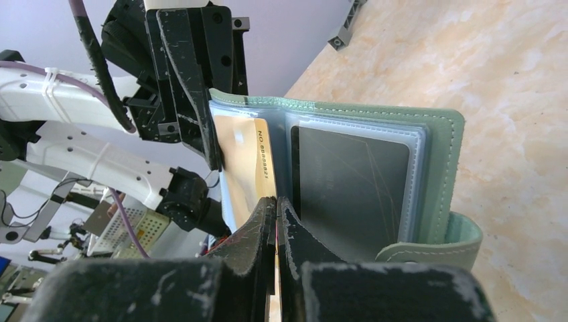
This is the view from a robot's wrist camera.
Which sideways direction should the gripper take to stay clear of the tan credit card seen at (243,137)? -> right
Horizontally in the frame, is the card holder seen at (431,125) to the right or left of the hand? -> right
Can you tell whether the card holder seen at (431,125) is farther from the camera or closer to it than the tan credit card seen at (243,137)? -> closer
